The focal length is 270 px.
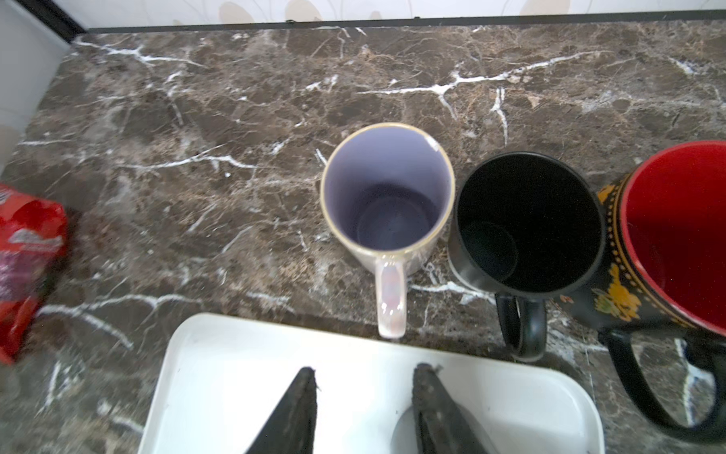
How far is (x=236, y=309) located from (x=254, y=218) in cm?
9.4

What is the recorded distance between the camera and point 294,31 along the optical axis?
385 mm

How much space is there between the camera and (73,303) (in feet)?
1.033

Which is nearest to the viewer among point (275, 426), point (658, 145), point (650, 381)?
point (275, 426)

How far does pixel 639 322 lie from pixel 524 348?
7.2cm

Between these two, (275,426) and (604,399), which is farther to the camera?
(604,399)

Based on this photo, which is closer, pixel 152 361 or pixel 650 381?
pixel 650 381

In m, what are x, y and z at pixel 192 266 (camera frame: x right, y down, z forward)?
(-0.192, 0.042, 0.305)

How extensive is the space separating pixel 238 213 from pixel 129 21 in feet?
1.423

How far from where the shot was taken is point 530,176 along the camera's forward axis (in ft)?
0.620

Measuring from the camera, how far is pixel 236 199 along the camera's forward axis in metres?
0.321

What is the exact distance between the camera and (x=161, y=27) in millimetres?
450

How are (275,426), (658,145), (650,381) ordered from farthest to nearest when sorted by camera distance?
(658,145)
(650,381)
(275,426)

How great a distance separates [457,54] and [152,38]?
46.5 cm

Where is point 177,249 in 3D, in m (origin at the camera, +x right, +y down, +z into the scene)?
(-0.215, 0.025, 0.314)

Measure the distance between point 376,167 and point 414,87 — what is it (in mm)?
176

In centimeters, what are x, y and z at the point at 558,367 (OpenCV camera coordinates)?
(16.6, 11.2, 22.9)

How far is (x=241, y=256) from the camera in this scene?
0.300 m

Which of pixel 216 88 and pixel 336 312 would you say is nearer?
pixel 336 312

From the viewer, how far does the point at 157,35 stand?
1.402ft

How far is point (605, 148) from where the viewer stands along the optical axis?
0.897ft

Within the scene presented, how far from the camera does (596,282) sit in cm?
17.5

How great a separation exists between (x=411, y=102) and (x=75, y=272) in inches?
17.55
